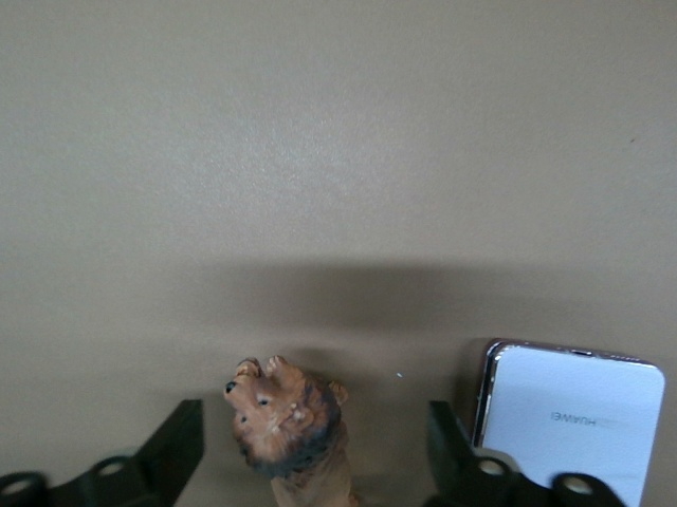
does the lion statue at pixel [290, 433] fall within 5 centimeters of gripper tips Yep
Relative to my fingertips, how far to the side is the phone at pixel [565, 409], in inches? 4.4 inches to the right
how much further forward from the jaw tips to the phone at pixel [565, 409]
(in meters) 0.022 meters
